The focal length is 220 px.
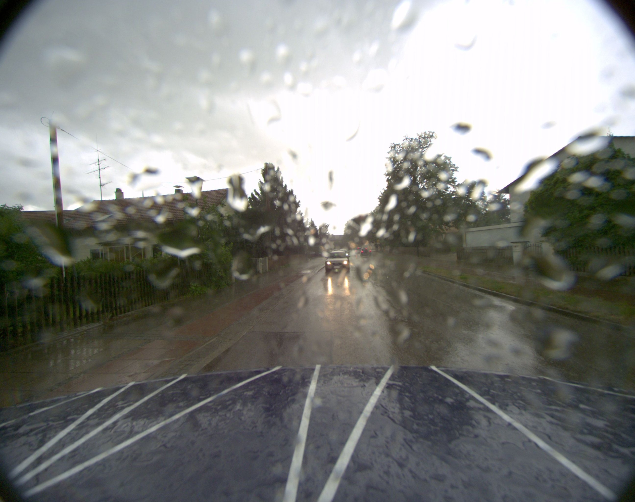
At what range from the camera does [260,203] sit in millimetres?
23970

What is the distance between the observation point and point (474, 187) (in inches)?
998

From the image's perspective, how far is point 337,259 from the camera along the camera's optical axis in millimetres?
16288

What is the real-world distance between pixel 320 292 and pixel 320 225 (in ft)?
191

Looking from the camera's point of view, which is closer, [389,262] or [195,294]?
[195,294]

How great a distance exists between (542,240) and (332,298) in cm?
977

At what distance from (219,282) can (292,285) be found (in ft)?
10.3

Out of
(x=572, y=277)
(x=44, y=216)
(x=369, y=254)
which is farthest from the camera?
(x=369, y=254)

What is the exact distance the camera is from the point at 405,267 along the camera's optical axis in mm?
17270

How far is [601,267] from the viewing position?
25.0 feet

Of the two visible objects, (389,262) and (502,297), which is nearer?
(502,297)

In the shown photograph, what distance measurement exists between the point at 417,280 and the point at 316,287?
5.10 m

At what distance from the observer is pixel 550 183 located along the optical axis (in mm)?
9466

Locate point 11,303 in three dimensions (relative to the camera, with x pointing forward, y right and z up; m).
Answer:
(3.36, -4.63, -0.75)

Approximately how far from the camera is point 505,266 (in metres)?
11.8

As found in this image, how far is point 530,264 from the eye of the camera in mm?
10632

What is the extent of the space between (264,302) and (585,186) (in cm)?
1209

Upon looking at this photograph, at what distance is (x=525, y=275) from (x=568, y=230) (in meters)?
2.88

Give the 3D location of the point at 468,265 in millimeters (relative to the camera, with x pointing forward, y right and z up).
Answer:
(14949, 10025, -770)

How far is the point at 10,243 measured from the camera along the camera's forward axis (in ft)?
11.1

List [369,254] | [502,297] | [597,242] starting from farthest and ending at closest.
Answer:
1. [369,254]
2. [597,242]
3. [502,297]

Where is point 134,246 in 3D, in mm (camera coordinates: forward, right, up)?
(15805, -13034, 479)

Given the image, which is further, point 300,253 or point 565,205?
point 300,253
